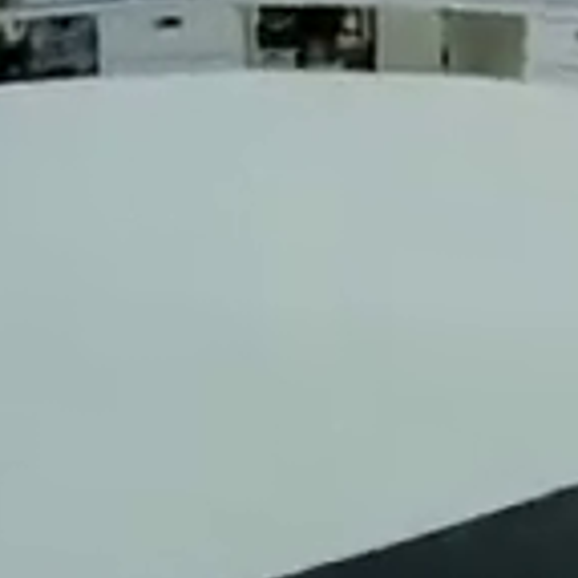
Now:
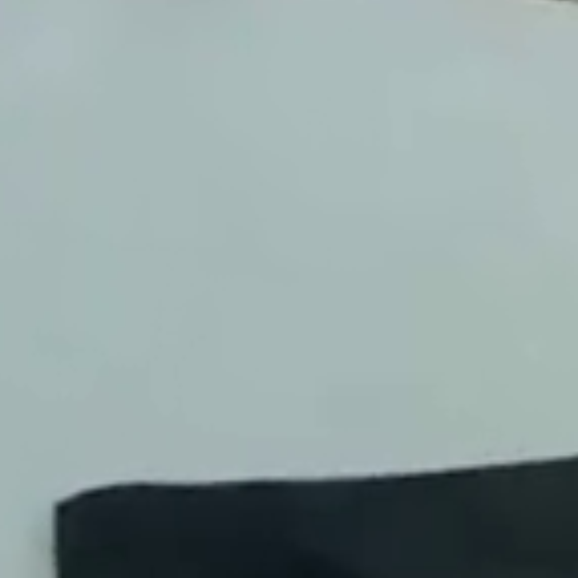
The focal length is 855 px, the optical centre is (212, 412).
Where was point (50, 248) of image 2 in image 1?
out of view
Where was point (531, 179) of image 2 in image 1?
[291, 291]
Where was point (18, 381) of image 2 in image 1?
out of view
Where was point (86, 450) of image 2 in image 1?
out of view
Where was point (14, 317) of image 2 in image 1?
out of view
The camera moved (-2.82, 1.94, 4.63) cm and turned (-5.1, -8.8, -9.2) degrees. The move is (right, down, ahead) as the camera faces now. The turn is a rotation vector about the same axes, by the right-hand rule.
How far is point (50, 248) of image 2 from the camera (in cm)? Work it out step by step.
In image 1: out of view, so can't triangulate
Estimated depth ≈ 28.3 cm
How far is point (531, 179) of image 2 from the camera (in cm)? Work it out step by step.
In image 1: (291, 291)
Lens distortion: too large to triangulate
Estimated depth ≈ 34.7 cm
